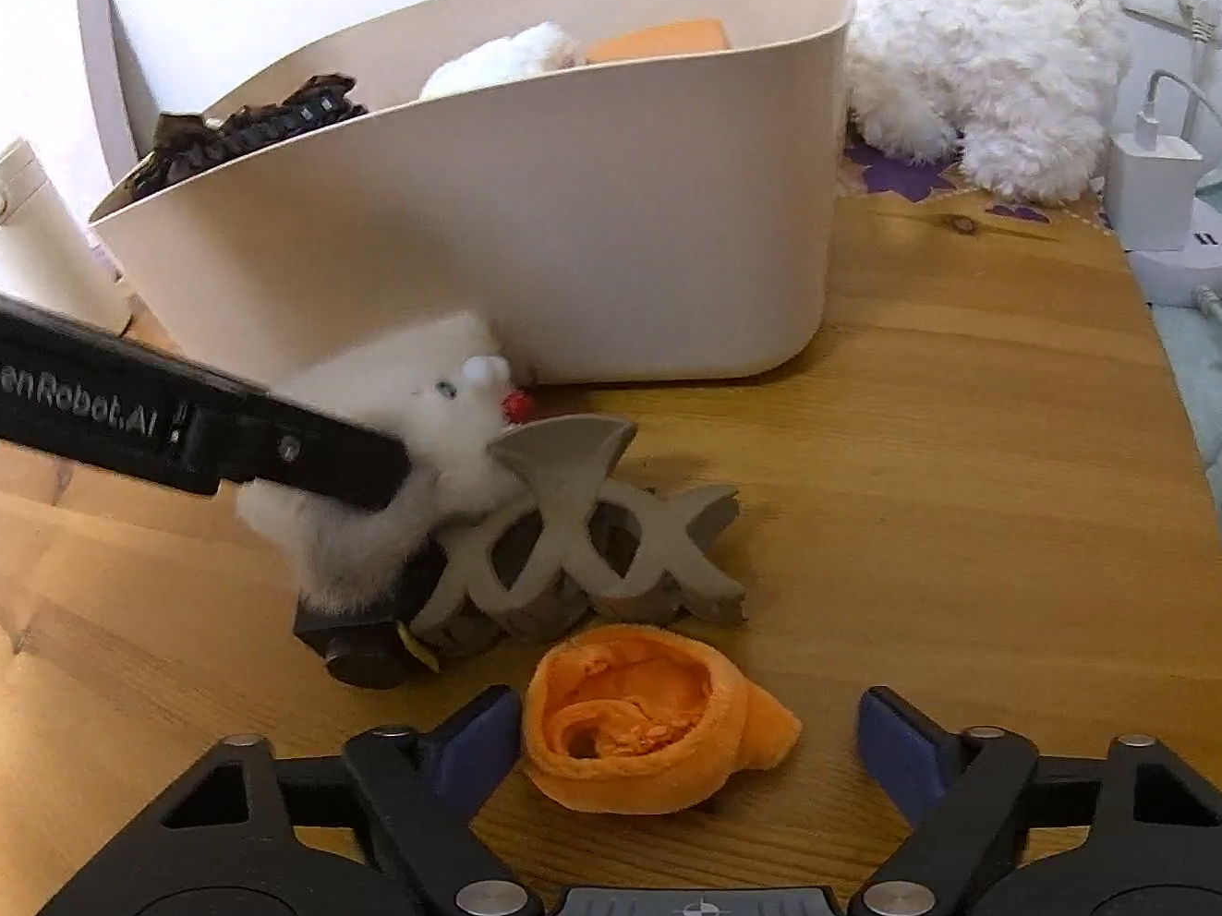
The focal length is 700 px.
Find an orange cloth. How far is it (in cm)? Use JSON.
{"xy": [640, 721], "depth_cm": 13.4}
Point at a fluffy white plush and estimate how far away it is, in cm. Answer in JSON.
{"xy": [989, 30], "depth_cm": 22.8}
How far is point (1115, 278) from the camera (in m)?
0.253
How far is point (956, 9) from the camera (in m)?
0.233
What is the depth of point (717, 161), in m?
0.150
